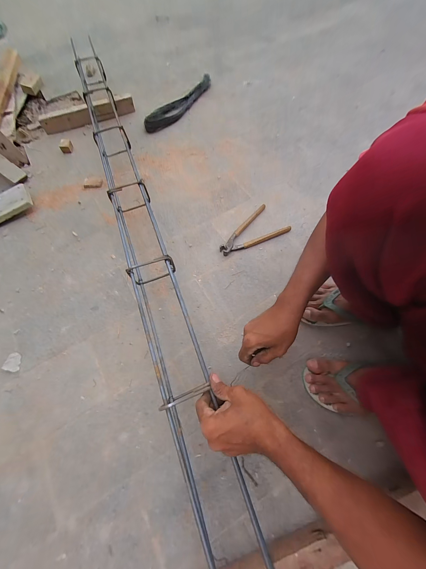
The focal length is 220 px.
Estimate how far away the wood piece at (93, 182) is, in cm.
75.8
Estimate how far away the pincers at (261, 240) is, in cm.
63.4
